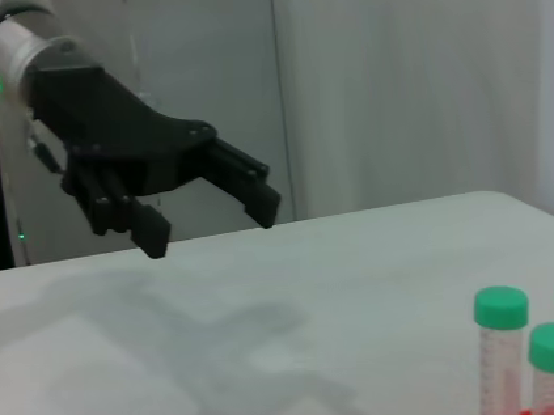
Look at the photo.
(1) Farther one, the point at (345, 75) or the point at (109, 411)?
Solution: The point at (345, 75)
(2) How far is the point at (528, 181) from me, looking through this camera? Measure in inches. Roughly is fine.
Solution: Approximately 33 inches
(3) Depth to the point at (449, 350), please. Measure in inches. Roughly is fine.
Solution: Approximately 21 inches
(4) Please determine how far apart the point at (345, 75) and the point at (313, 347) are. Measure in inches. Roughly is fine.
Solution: Approximately 31 inches
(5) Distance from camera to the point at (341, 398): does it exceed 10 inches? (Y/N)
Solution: Y
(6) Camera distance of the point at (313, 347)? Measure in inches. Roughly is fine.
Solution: Approximately 22 inches
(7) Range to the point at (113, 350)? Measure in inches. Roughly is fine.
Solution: Approximately 22 inches
